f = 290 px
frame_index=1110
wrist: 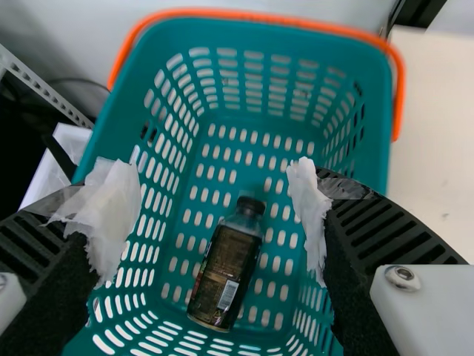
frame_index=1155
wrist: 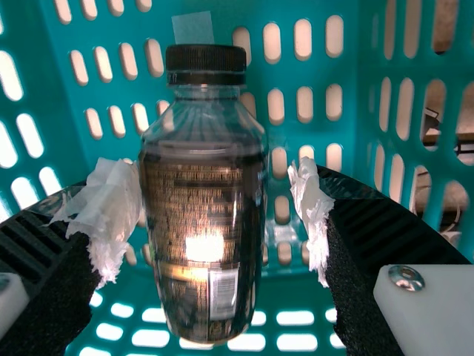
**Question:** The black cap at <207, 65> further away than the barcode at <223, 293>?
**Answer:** No.

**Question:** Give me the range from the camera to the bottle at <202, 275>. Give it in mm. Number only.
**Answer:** 149

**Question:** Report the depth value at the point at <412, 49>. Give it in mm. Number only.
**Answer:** 119

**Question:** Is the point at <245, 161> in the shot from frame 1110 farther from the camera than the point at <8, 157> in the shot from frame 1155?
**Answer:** Yes.

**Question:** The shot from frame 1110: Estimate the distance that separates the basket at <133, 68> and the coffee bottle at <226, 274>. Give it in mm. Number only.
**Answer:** 253

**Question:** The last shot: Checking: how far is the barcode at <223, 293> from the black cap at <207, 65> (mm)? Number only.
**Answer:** 115

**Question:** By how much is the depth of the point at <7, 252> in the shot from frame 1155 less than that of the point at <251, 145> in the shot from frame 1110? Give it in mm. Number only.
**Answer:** 390

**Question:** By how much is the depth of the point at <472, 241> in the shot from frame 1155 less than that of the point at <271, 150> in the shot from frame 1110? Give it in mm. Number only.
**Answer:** 364

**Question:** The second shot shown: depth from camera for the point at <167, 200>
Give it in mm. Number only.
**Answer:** 138

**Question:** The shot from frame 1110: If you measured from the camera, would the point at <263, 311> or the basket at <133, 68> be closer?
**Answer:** basket at <133, 68>

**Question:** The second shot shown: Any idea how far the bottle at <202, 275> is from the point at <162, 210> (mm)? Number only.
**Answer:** 40

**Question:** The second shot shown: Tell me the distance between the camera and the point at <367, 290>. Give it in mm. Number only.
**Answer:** 70

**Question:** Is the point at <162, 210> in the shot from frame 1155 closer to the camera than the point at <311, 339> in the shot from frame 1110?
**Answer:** Yes.

